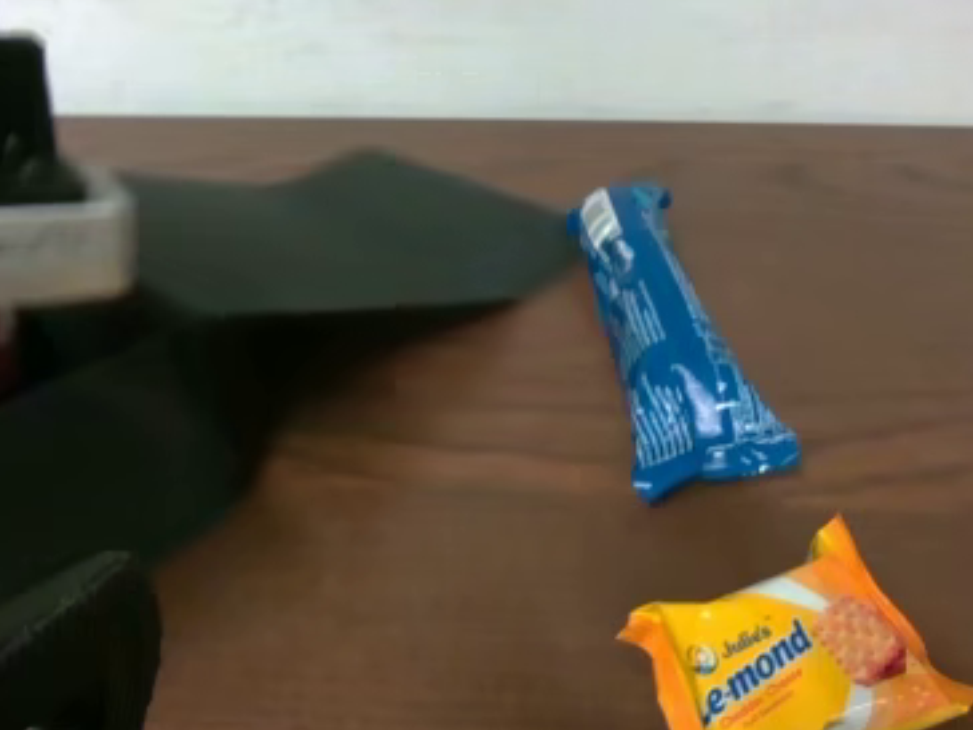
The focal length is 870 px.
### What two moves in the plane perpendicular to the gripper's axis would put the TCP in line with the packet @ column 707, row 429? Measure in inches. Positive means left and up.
(-2.0, -3.7)

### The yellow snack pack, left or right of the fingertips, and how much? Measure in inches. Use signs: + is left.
-2.5

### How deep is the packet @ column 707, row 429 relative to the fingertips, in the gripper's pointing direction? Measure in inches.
7.2

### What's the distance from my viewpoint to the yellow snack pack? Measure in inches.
9.1

